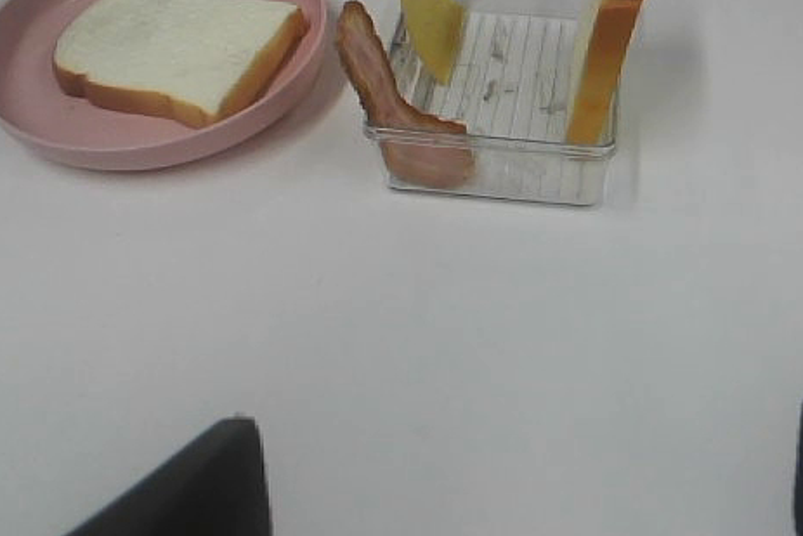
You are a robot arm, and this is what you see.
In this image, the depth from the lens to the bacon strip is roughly 0.463 m.
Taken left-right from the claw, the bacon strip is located 0.037 m left.
